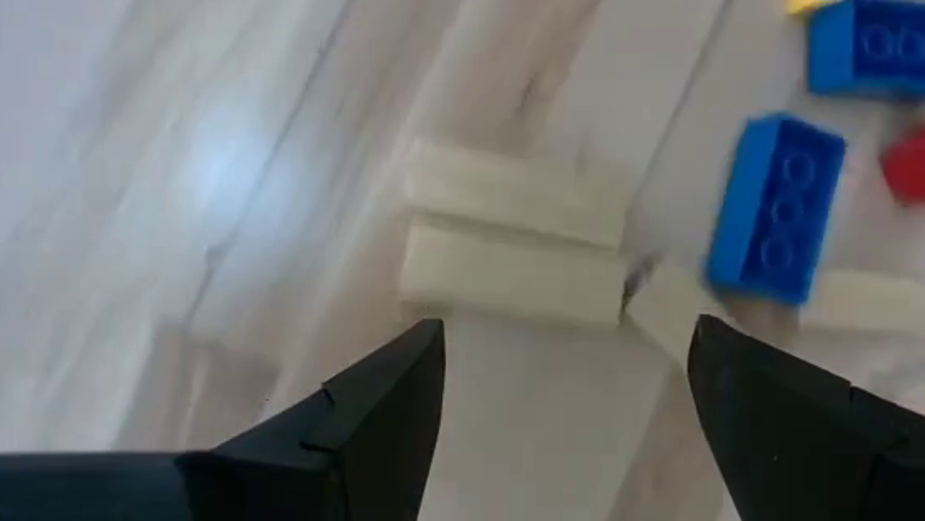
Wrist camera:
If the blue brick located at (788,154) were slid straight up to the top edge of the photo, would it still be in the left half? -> no
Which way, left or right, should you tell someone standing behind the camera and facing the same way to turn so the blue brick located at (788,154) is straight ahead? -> right
